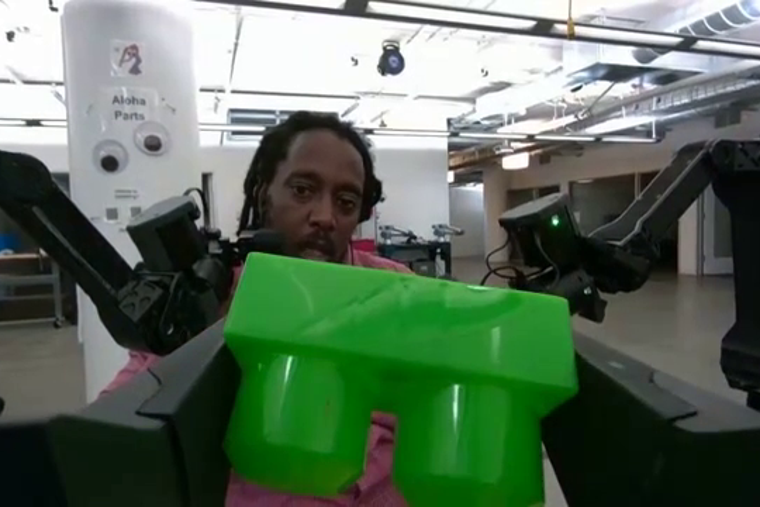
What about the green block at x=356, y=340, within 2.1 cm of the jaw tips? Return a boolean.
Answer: False
